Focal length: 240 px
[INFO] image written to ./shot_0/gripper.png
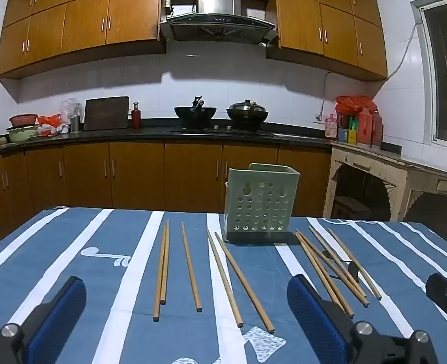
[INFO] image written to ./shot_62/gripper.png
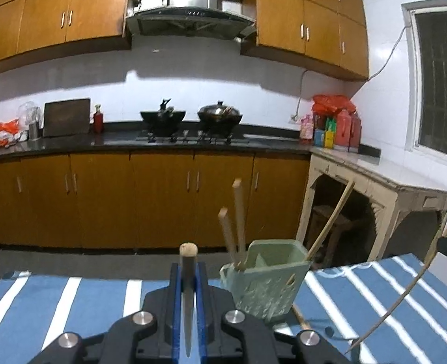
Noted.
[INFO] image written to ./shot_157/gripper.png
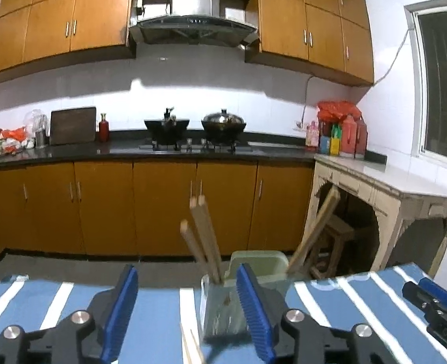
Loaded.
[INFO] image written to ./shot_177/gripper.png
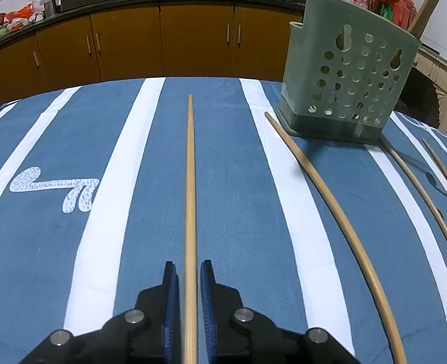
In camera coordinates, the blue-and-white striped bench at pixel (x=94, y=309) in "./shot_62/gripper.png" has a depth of 33.8 centimeters.
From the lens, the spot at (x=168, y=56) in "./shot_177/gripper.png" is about 117.9 centimeters away.
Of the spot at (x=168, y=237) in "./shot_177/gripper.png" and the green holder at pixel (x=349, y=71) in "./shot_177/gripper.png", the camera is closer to the spot at (x=168, y=237) in "./shot_177/gripper.png".
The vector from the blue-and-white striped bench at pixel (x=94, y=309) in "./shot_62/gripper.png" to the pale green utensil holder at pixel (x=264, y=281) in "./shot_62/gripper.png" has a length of 29.6 centimeters.
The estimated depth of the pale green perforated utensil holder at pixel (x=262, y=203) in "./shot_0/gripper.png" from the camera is 43.8 centimeters.
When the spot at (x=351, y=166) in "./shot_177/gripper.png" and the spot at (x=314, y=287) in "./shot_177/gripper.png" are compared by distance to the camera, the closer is the spot at (x=314, y=287) in "./shot_177/gripper.png".
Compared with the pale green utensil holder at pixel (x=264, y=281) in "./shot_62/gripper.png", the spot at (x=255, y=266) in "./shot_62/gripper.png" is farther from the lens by 5.5 centimeters.
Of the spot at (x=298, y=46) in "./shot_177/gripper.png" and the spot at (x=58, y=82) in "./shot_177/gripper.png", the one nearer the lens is the spot at (x=298, y=46) in "./shot_177/gripper.png".
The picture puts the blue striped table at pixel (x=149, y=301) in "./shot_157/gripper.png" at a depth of 41.1 centimeters.
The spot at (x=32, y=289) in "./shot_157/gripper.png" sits 35.7 centimeters from the camera.
